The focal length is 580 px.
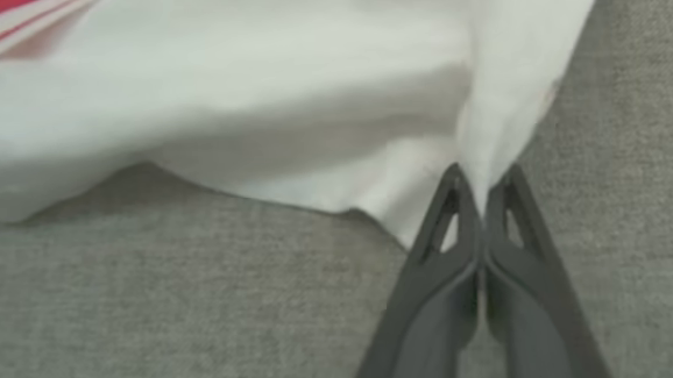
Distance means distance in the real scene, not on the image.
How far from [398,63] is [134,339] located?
0.07 m

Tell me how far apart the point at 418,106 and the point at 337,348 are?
0.156 ft

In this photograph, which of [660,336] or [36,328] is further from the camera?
[36,328]

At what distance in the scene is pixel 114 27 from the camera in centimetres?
13.7

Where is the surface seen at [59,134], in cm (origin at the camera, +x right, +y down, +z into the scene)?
(-5.4, -1.1, 12.5)

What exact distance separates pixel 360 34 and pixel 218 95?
3.1 cm

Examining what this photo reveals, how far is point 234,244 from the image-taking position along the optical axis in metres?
0.12

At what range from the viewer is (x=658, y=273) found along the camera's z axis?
3.83 inches

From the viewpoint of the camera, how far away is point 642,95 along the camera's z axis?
4.23 inches

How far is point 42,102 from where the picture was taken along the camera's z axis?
13.0 cm

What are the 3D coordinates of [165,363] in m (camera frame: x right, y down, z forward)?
(-0.031, 0.032, 0.119)

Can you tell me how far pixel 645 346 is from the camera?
9.5 centimetres

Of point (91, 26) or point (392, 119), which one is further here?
point (91, 26)

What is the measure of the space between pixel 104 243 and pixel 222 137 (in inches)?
1.29

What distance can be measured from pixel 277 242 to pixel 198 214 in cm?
1.8

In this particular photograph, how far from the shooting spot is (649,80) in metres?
0.11

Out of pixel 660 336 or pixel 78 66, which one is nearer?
pixel 660 336

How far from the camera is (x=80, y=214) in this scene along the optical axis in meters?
0.13

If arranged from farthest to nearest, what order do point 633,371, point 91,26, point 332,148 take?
point 91,26 > point 332,148 > point 633,371

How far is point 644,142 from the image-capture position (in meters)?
0.10

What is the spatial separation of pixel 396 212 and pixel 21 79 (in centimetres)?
8.7

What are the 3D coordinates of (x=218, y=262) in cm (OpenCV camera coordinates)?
(-2.2, 1.4, 12.1)

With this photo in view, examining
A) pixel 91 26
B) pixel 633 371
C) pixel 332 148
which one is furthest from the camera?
pixel 91 26
